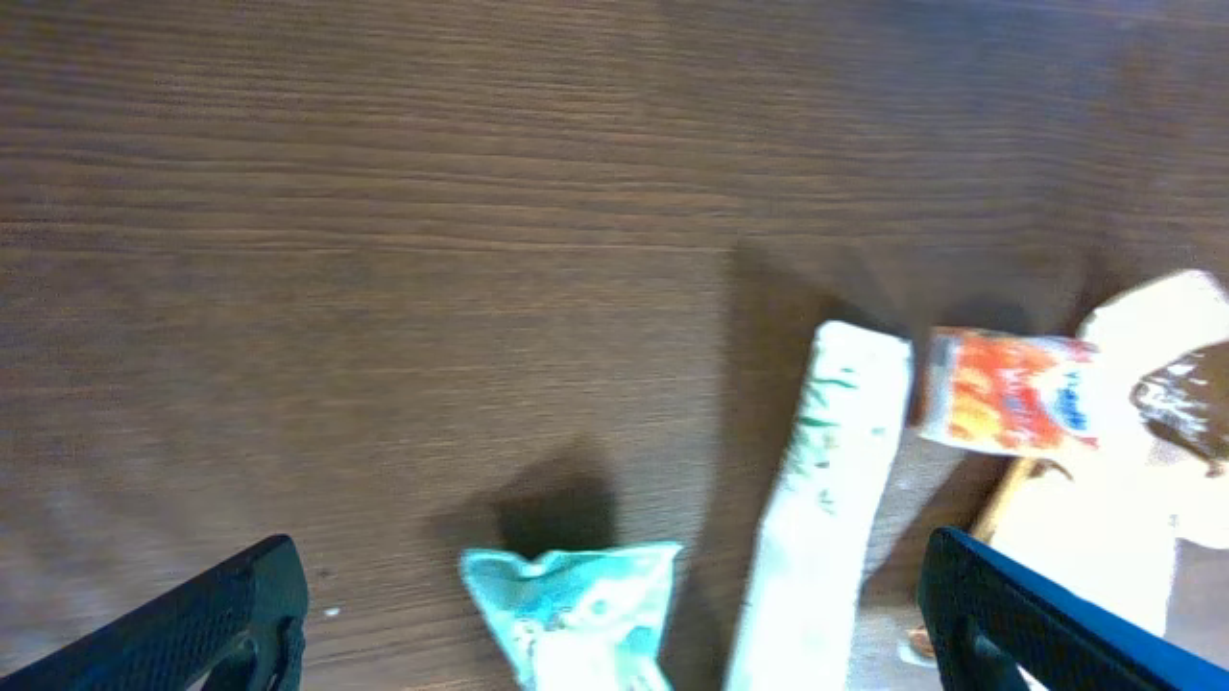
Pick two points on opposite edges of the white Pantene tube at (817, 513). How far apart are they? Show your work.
Physical size ≈ 4.1 cm
Endpoints: (768, 503), (870, 525)
Size in the image = √((870 − 768)² + (525 − 503)²) = 104 px
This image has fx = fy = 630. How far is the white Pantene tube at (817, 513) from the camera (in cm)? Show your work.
Distance = focal length × physical size / size in the image = 630 × 4.1 / 104 = 24.8 cm
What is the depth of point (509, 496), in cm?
25.3
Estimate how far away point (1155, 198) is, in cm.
31.2
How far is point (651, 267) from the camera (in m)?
0.254
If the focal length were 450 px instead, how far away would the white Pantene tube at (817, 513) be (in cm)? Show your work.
Distance = focal length × physical size / size in the image = 450 × 4.1 / 104 = 17.7 cm
